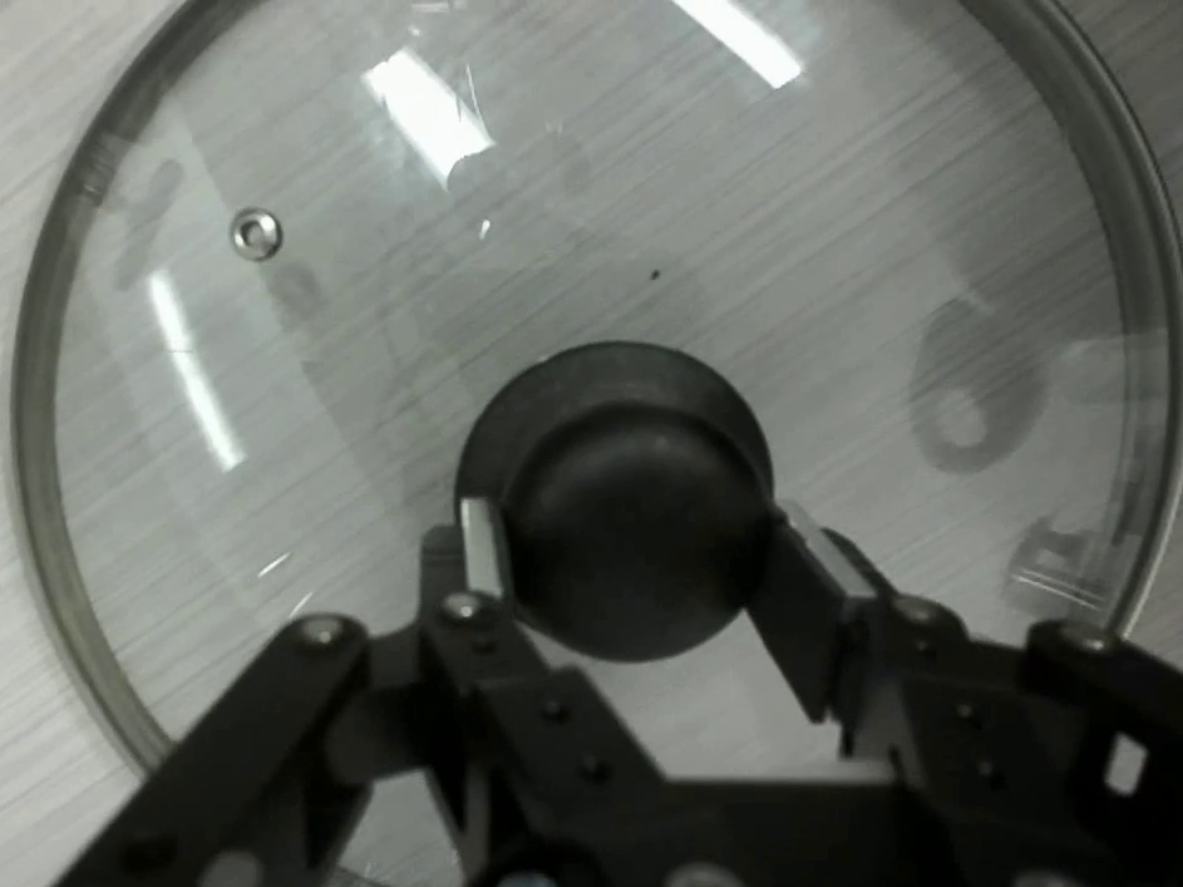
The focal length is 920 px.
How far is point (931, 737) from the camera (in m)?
0.10
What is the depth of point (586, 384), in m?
0.16
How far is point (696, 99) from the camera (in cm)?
19.1
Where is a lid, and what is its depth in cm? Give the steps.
Pixel: (412, 192)
Opposite edges: (14, 405), (1176, 243)
Size in pixels = √((1176 − 14)² + (405 − 243)²) = 1173 px
Real size ≈ 25.2 cm
Distance = focal length × real size ÷ size in pixels = 920 × 25.2 ÷ 1173 = 19.8 cm
